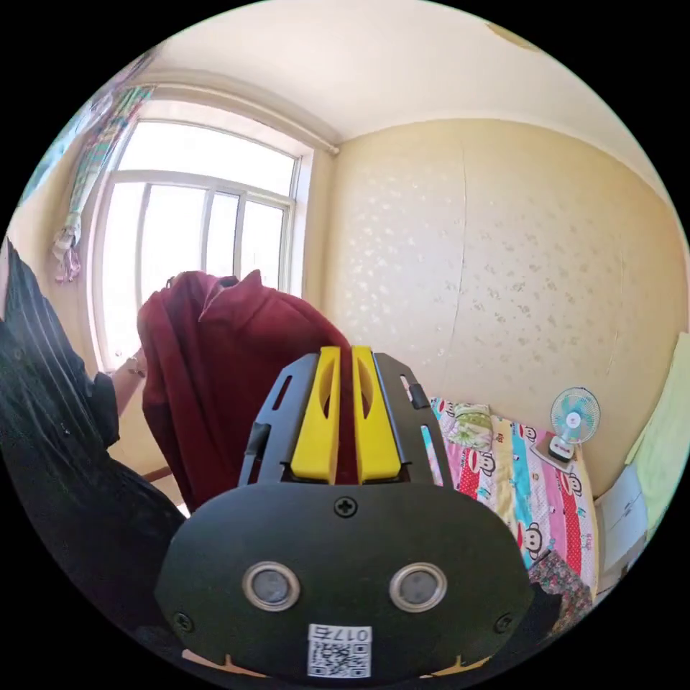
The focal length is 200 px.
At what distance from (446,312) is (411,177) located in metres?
1.158

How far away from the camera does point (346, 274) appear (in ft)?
5.944

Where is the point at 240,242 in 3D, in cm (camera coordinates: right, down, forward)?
(-83.5, -88.1, 134.4)

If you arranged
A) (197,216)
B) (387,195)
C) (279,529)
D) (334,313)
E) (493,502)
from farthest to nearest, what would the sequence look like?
(334,313), (387,195), (197,216), (493,502), (279,529)

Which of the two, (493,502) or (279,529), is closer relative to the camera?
(279,529)

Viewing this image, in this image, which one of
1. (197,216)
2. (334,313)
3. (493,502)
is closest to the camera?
(493,502)

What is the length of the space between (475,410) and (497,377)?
0.938 ft

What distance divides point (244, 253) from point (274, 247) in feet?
1.076

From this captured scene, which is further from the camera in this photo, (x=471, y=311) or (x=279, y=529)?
(x=471, y=311)

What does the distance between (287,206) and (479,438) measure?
2.414m

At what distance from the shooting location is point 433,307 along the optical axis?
4.609 feet

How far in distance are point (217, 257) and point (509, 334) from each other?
7.153 ft

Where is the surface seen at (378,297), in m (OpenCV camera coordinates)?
(0.288, -0.470, 1.670)

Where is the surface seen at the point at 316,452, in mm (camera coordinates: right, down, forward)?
(-10, 34, 64)

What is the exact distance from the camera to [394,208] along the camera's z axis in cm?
138.6

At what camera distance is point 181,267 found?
102.3cm

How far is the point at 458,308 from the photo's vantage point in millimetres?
1296

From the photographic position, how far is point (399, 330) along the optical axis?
1.605m

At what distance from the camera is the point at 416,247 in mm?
1379

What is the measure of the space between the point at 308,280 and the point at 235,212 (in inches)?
35.74

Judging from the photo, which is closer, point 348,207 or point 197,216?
point 197,216

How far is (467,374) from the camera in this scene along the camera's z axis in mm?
1326

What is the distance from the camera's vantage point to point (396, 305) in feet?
5.205
